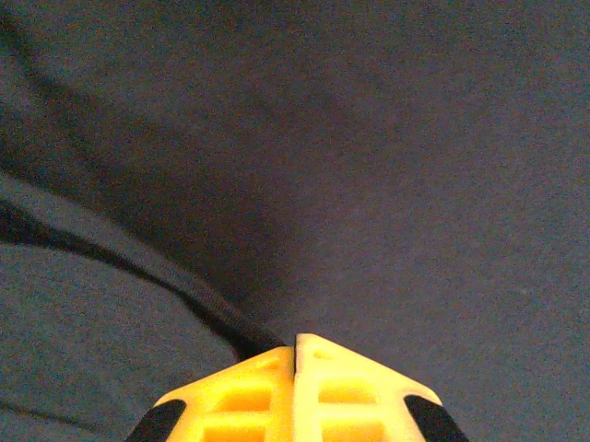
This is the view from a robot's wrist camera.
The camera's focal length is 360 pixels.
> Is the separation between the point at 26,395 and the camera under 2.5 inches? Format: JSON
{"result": false}
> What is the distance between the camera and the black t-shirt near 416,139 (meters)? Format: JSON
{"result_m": 0.134}
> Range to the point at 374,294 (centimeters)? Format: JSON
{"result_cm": 15.4}
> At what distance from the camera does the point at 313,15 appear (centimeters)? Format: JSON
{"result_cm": 11.6}
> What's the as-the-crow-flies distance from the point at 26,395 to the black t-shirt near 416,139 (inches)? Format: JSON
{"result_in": 7.2}
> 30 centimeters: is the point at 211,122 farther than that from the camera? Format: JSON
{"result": false}
